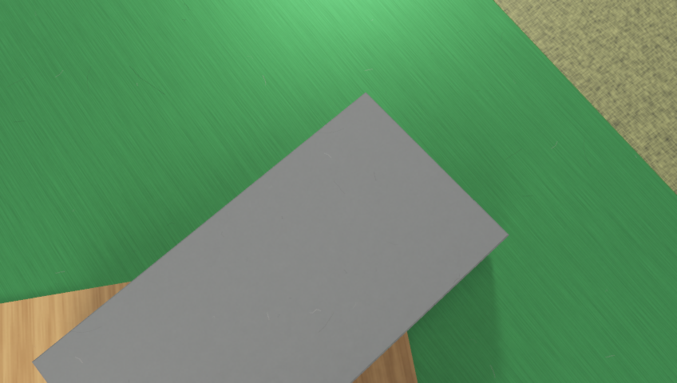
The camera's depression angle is 71°.
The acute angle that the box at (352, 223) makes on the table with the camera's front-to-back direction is 45°.
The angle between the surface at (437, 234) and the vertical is 90°.
